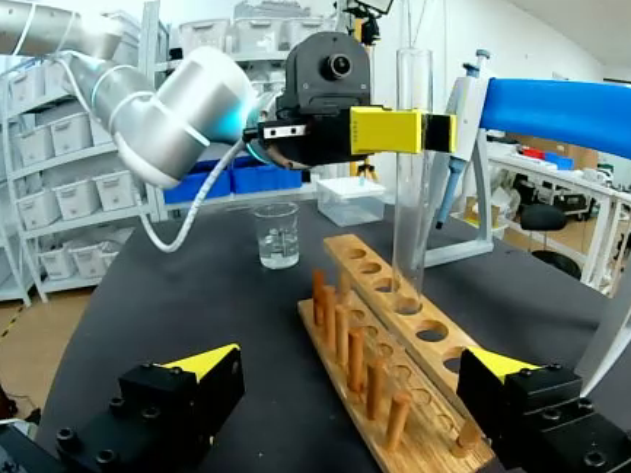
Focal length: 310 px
### Which has the larger depth value, the spot at pixel (274,67) or the spot at pixel (331,416)?
spot at pixel (274,67)

### Okay, the spot at pixel (372,203) versus the spot at pixel (233,434): which one's closer to the camera?
spot at pixel (233,434)

### Quick one: depth of the spot at pixel (560,138), in centimetres?
21.1

